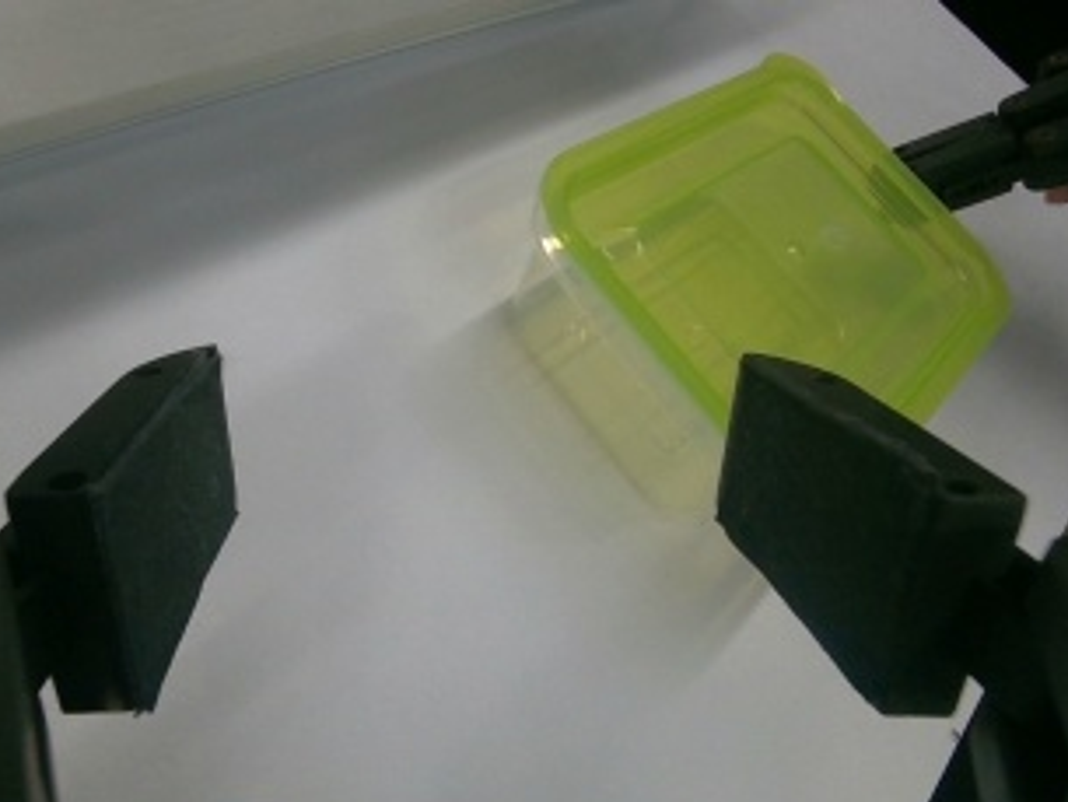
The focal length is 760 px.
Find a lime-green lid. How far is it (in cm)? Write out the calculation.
Pixel: (772, 225)
Edges: (644, 120), (925, 413)
Span in the image = sqrt((925 - 644)**2 + (413 - 120)**2) = 406 px
True span ~ 11.3 cm
Depth = focal length * true span / span in the image = 760 * 11.3 / 406 = 21.2 cm
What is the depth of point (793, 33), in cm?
38.2
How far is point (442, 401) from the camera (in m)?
0.208
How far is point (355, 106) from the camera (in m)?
0.245
